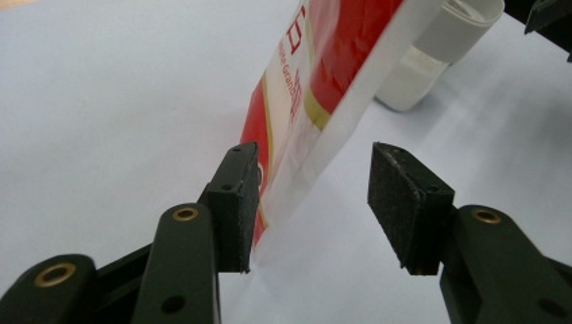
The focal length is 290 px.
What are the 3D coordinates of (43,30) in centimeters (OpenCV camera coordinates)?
(-19.7, -10.7, 23.7)

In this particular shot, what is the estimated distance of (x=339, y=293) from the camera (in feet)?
0.620

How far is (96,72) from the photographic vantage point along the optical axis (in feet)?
0.750

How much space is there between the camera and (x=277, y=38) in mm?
303

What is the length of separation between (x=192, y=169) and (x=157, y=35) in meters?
0.141

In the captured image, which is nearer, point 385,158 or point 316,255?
point 385,158

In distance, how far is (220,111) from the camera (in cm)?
23.8

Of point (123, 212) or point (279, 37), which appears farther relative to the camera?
point (279, 37)

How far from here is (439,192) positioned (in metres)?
0.075

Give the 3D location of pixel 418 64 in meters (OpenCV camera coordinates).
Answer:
(0.111, -0.080, 0.239)

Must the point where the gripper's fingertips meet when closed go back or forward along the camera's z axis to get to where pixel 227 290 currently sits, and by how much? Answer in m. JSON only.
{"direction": "forward", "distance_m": 0.061}

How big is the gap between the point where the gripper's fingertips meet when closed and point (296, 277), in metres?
0.101

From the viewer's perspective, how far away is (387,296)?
0.641 ft

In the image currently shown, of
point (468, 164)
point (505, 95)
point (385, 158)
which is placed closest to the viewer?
point (385, 158)

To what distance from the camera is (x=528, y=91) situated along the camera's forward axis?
0.364m

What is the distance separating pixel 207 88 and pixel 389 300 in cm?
21.2

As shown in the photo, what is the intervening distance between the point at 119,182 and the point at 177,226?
0.485ft

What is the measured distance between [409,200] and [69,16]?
1.017 ft

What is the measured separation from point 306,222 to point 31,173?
7.07 inches

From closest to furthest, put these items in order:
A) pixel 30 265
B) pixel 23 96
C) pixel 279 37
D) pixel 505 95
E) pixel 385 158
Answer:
pixel 385 158
pixel 30 265
pixel 23 96
pixel 279 37
pixel 505 95

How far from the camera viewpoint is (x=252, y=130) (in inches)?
7.14

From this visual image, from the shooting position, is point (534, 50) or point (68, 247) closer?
point (68, 247)

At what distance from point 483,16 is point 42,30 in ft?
1.205

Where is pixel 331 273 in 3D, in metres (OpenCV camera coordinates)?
(0.031, 0.075, 0.194)

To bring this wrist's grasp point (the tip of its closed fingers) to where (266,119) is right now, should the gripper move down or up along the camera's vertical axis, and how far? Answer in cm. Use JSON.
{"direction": "up", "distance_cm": 3.0}

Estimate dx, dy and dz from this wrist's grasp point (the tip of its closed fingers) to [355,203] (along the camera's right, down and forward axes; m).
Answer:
(0.044, 0.026, 0.113)

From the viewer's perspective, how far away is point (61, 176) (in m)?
0.184
